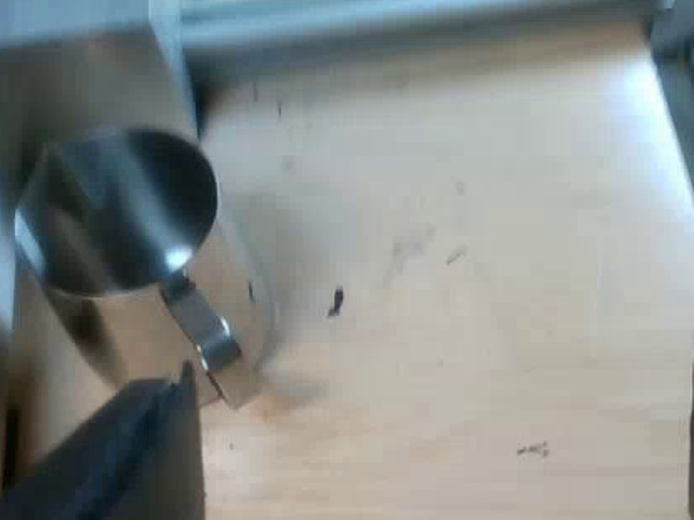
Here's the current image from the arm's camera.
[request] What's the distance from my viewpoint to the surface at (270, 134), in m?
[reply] 0.495 m
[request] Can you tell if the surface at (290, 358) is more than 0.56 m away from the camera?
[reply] no
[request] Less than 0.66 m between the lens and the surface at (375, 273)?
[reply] yes
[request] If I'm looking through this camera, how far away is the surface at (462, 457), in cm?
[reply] 39.6 cm
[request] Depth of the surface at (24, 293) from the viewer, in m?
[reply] 0.465 m
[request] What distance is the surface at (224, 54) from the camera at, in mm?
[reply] 493 mm
